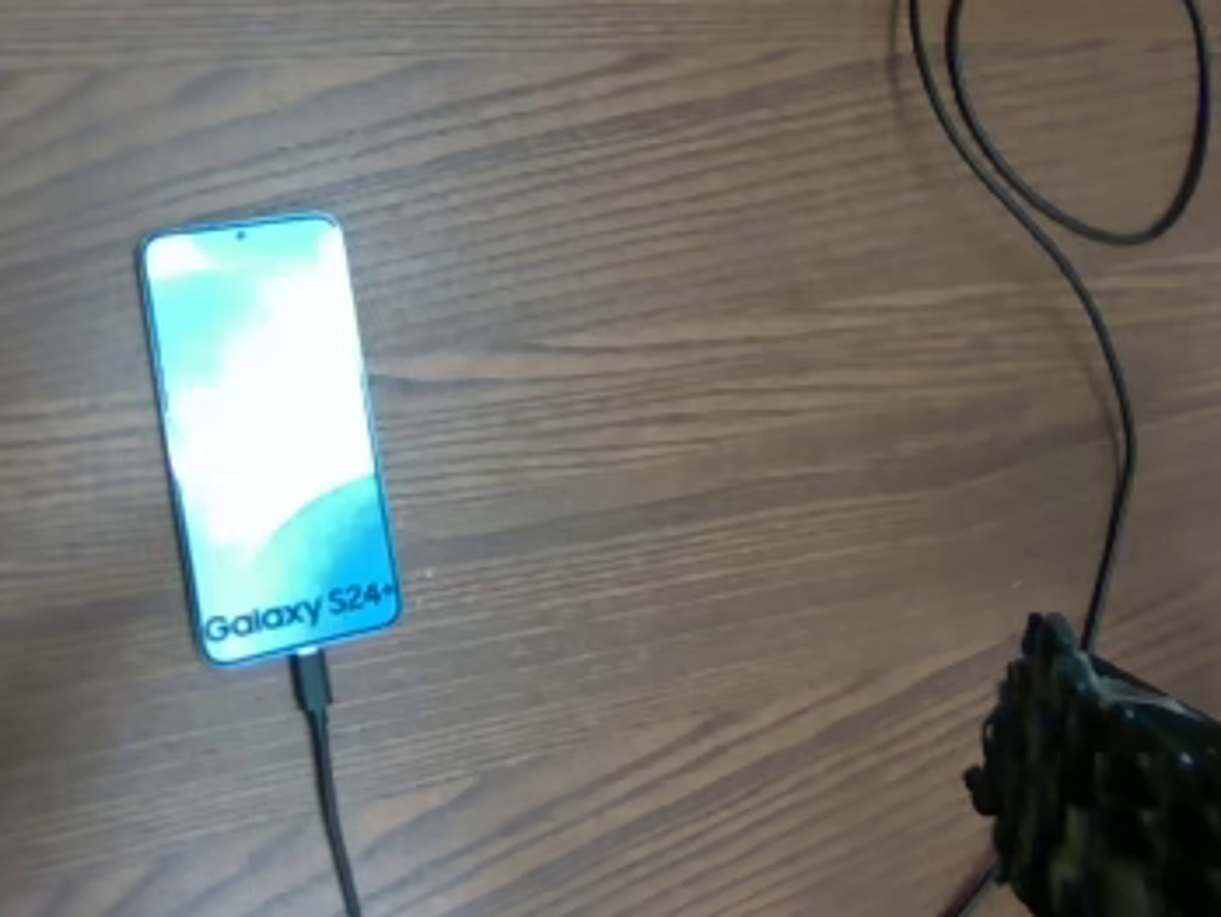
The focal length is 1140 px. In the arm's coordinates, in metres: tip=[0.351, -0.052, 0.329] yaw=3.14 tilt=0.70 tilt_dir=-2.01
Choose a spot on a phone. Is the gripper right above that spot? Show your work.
Phone: at (250, 295)
Spot straight below the gripper: (156, 525)
Offset right in the picture ≈ 0.029 m
Offset up in the picture ≈ 0.084 m
Picture right, in the arm's axes = (cos(yaw), sin(yaw)) = (cos(3.14), sin(3.14)) = (-1.000, 0.002)
Picture up, in the arm's axes = (-sin(yaw), cos(yaw)) = (-0.002, -1.000)
Move = offset right * picture right + offset up * picture up = 0.029 * (-1.000, 0.002) + 0.084 * (-0.002, -1.000) = (-0.029, -0.084) m
Target = tip + move = (0.351, -0.052) + (-0.029, -0.084) = (0.322, -0.136) m
Length of the move = sqrt((-0.029)^2 + (-0.084)^2) = 0.089 m
Lined up (within 0.02 m)? 0.089 >= 0.02, so no
